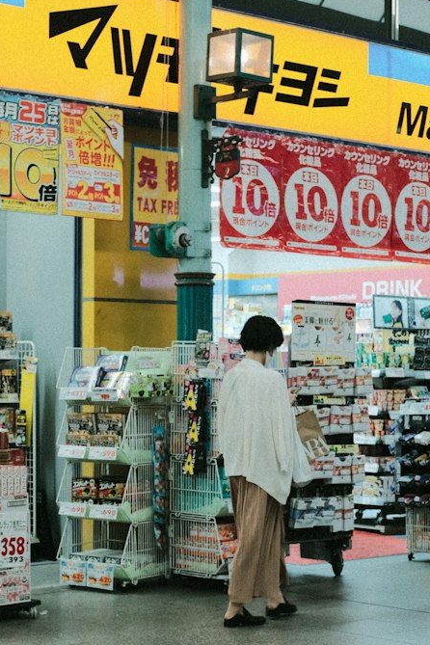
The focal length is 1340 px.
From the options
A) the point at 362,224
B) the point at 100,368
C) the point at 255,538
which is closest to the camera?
the point at 255,538

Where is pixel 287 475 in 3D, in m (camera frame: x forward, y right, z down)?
(7.91, 0.43, 0.91)

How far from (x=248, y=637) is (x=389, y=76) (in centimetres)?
643

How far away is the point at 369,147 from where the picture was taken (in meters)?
11.9

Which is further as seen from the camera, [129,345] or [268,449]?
[129,345]

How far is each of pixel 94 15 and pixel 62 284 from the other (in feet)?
6.85

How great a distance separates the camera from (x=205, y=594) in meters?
9.05

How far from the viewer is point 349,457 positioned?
31.4 ft

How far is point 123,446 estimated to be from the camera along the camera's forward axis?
915 centimetres

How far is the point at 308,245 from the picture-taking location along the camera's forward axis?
10.9 metres

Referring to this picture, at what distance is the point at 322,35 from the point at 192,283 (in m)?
3.07

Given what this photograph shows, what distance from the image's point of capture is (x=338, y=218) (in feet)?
36.6

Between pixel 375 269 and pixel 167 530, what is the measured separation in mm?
8772

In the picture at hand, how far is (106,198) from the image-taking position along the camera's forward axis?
999 centimetres

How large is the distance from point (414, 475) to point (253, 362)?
2894mm

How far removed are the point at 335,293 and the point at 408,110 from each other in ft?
19.4

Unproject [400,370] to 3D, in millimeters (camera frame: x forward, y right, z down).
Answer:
(12693, 1769, 459)

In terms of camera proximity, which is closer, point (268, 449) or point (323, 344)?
point (268, 449)

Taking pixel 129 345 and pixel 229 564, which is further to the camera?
pixel 129 345

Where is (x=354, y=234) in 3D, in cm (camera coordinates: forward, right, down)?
(1127, 117, -73)

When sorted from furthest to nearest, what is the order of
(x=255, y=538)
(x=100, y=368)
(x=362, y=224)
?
(x=362, y=224), (x=100, y=368), (x=255, y=538)

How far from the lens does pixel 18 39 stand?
385 inches

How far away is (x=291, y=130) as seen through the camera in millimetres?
11348
